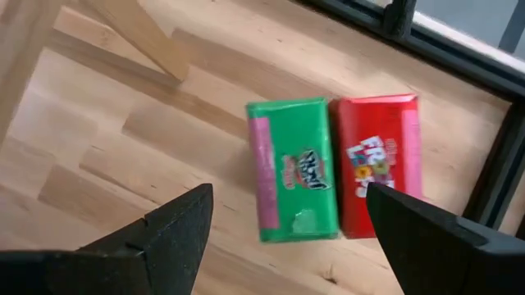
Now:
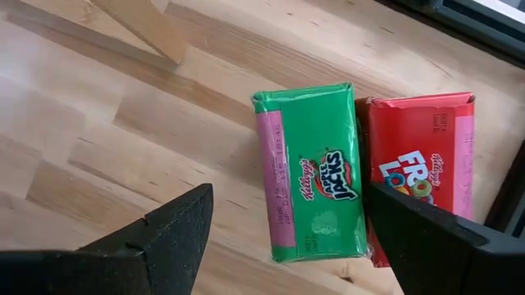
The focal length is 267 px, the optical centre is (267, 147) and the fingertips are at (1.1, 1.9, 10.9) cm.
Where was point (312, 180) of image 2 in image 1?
[292, 173]
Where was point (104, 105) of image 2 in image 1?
[114, 116]
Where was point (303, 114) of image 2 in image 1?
[286, 120]
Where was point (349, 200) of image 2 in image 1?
[322, 190]
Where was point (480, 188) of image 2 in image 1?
[453, 195]
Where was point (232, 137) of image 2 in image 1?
[227, 146]
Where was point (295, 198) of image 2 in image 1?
[278, 188]
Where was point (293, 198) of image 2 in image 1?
[277, 187]
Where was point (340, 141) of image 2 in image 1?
[315, 142]
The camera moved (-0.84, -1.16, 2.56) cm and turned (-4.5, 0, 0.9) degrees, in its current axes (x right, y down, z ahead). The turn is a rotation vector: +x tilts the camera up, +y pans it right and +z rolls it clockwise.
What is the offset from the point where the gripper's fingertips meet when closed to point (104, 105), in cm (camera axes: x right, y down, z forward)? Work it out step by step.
Same point in image 1: (114, 116)
Lens distortion: small
Corrected for the turn = (114, 116) rotated by (4.5, 0, -0.9) degrees = (112, 97)
Shift in x = 112 - 104 = 8 px, too small to triangulate
Estimated depth ≈ 22.4 cm
Right of the camera = (x - centre x) × depth / focal length = (104 - 267) × 22.4 / 267 = -13.7 cm
Down from the camera = (y - centre y) × depth / focal length = (105 - 147) × 22.4 / 267 = -3.5 cm
Offset = (right, down, depth) - fingertips = (-13.7, -3.5, 22.4) - (1.1, 1.9, 10.9) = (-14.8, -5.4, 11.5) cm
Between the fingers? no
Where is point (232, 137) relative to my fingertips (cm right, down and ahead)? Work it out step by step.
Same point in image 1: (227, 146)
Lens distortion: small
Corrected for the turn = (227, 146) rotated by (4.5, 0, -0.9) degrees = (227, 126)
Shift in y = 126 - 137 = -11 px
Pixels from centre = 126 - 147 = -21 px
Depth = (focal length × move down - pixels from centre × move ahead) / shift = (267 × (-1.16) - (-21) × 2.56) / (-11) = (-309.72 - (-53.76)) / (-11) = -255.96 / (-11) = 23.3 cm
Right of the camera = (x - centre x) × depth / focal length = (232 - 267) × 23.3 / 267 = -3.1 cm
Down from the camera = (y - centre y) × depth / focal length = (137 - 147) × 23.3 / 267 = -0.9 cm
Offset = (right, down, depth) - fingertips = (-3.1, -0.9, 23.3) - (1.1, 1.9, 10.9) = (-4.2, -2.8, 12.4) cm
Between the fingers? no
